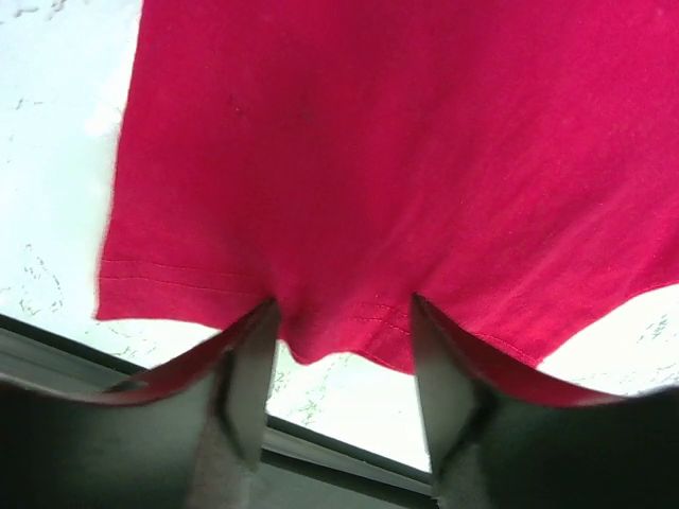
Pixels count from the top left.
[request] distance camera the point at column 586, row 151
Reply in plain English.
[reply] I'd say 130 millimetres.
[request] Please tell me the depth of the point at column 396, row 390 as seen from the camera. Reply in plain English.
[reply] 190 millimetres or so.
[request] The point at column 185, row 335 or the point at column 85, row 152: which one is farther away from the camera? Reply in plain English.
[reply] The more distant is the point at column 185, row 335.
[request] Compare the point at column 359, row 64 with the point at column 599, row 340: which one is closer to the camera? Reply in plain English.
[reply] I'd say the point at column 359, row 64.
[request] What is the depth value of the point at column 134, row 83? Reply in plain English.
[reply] About 105 millimetres from the camera.
